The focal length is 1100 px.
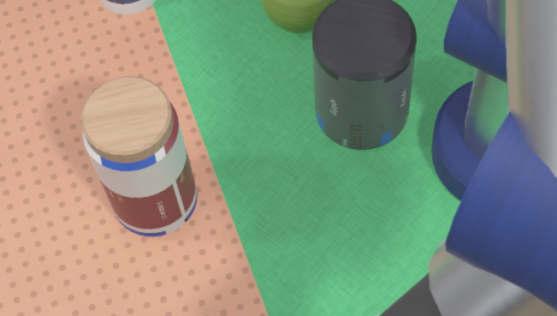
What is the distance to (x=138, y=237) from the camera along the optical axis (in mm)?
831

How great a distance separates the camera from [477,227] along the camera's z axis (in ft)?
1.426

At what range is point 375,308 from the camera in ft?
2.608

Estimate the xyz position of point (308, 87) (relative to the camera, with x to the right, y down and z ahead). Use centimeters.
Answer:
(2.4, -5.7, 88.4)

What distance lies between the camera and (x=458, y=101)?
2.727 ft

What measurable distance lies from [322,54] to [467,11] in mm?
132

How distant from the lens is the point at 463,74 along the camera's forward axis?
88.3 cm

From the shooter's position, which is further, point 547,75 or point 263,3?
point 263,3

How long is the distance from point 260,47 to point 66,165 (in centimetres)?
18.5

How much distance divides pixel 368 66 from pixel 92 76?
25.5 centimetres

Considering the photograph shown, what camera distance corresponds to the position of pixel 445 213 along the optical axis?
82.7 centimetres

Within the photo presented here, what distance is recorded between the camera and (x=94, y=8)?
93.1 centimetres

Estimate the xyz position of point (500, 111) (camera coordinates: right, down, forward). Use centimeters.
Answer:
(14.9, -3.1, 73.6)

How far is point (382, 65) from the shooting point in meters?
0.761

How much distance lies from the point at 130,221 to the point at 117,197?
39 mm
